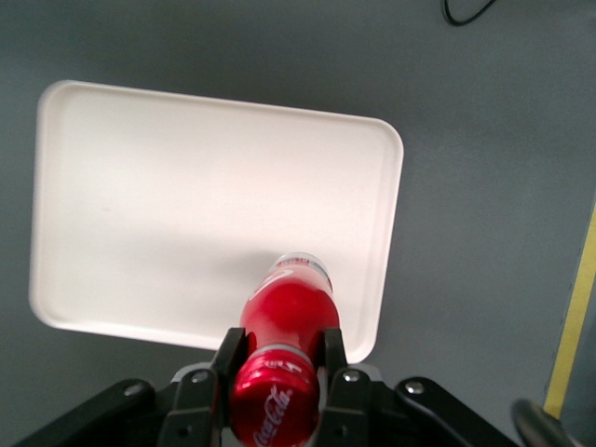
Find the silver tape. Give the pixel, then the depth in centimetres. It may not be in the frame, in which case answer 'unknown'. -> unknown
Locate the small slim coke bottle with one point. It may not be in the frame, in which case answer 'unknown'. -> column 284, row 327
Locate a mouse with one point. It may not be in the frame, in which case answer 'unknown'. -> unknown
How far from the camera would you say the tray at column 140, row 206 is? It may not be in the frame, in which case answer 'unknown'. -> approx. 38.3 cm
